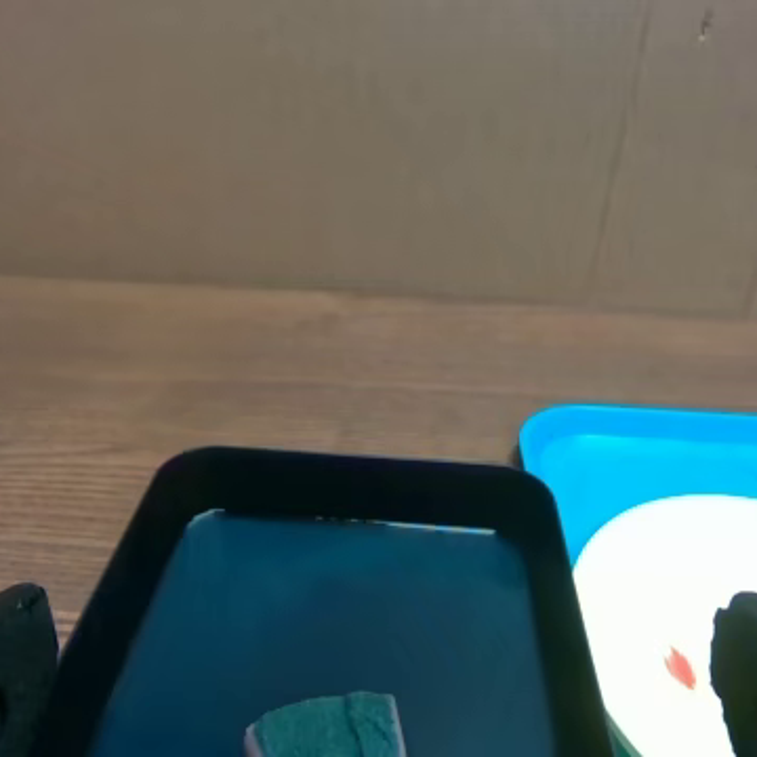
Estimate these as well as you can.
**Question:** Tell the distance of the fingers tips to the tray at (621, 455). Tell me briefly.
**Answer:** Looks like 350 mm.

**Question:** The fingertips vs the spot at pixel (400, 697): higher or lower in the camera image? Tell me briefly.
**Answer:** The fingertips are higher in the camera image.

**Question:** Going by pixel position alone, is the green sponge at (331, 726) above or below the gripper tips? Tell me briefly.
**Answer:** In the photo, the green sponge at (331, 726) is below the gripper tips.

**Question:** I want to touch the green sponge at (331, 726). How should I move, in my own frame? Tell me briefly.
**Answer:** About 18 mm left, 128 mm down and 80 mm forward.

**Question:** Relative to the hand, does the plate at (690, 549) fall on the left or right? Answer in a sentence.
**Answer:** For the plate at (690, 549), it's right.

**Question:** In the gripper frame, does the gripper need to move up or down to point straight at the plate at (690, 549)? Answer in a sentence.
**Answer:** To aim directly at the plate at (690, 549), the end effector must shift, in its own frame, down.

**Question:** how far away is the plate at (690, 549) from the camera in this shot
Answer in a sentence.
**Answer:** The plate at (690, 549) sits about 326 mm away.

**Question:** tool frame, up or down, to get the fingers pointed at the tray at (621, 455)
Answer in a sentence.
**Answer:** To aim directly at the tray at (621, 455), the end effector must shift, in its own frame, down.

